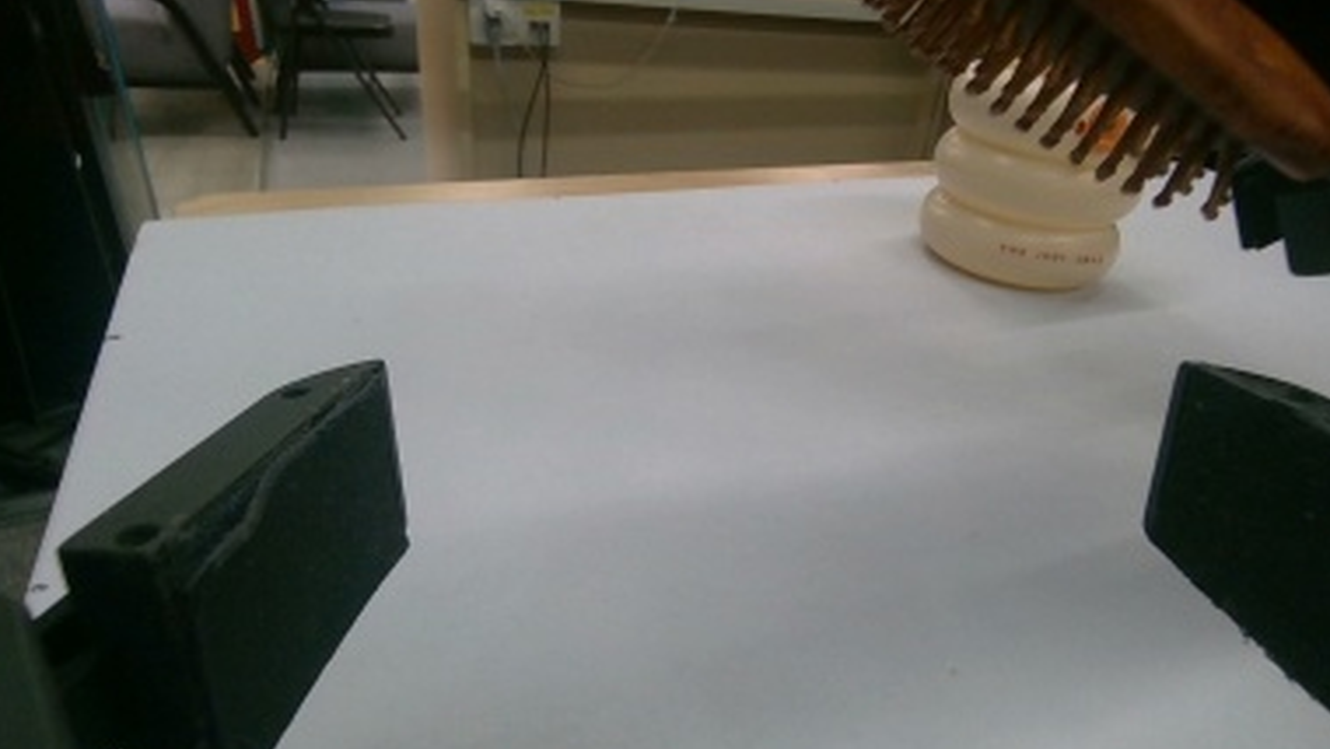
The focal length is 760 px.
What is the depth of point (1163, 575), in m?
0.212
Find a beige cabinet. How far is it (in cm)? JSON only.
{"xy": [687, 75], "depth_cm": 163.6}
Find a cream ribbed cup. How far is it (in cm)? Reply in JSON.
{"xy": [1023, 201], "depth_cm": 36.3}
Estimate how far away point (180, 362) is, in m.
0.255
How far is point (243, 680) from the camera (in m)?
0.063
